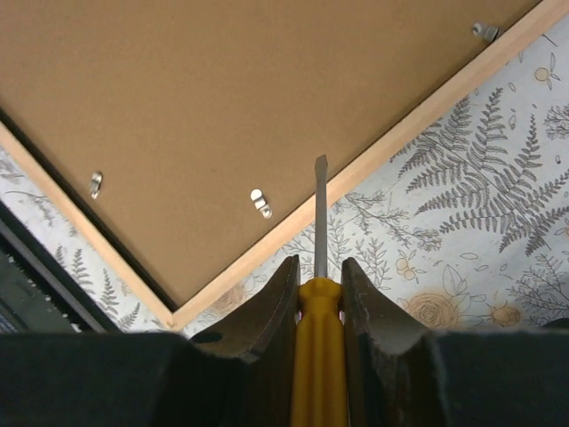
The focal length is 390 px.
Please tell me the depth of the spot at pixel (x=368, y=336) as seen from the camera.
approximately 7.1 centimeters
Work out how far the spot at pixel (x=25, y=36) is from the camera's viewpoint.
approximately 31.7 centimeters
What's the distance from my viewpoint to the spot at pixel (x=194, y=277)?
approximately 32.6 centimeters
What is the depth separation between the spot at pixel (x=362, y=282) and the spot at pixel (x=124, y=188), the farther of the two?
approximately 21.5 centimeters
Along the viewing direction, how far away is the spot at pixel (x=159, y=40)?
approximately 28.8 centimeters
